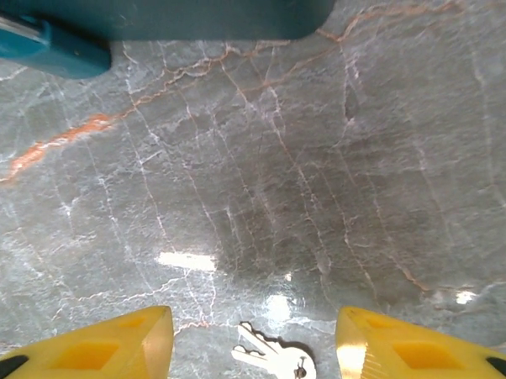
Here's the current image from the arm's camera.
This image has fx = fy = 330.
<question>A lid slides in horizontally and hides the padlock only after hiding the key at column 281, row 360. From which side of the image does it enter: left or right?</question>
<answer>Right</answer>
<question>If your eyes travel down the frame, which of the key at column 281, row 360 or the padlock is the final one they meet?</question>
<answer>The key</answer>
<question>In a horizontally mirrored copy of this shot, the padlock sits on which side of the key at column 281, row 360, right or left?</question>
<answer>Right</answer>
